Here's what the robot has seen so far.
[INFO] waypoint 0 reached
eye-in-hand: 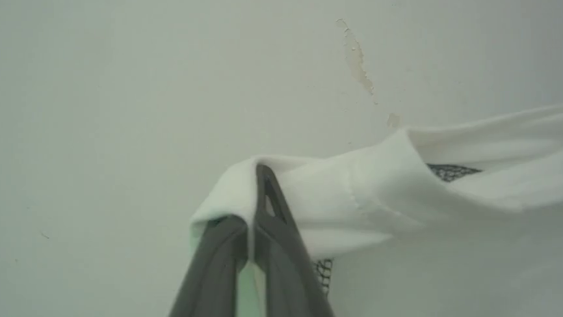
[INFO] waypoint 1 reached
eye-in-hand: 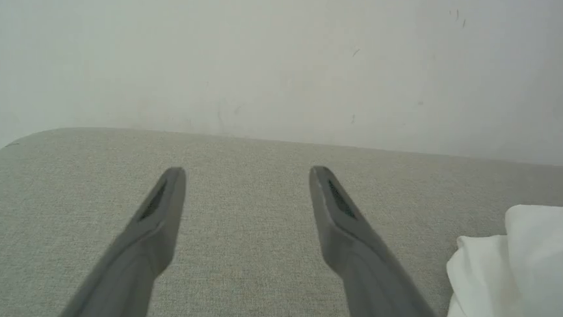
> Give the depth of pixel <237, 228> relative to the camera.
11.6 inches
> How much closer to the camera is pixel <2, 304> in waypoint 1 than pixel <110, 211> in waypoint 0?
4.2 inches
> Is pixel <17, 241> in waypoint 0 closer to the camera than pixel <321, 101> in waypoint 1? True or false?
True
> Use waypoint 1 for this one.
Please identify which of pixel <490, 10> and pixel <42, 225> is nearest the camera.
Pixel <42, 225>
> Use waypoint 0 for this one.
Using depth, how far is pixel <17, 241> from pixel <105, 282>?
3.8 inches
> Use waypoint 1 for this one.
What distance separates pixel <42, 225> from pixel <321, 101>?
19.0 inches
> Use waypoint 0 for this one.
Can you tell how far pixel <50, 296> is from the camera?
12.0 inches
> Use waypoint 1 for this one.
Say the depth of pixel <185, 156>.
15.5 inches
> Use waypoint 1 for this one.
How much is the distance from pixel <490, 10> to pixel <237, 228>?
23.0 inches
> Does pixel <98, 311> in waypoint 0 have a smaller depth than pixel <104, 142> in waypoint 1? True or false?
True
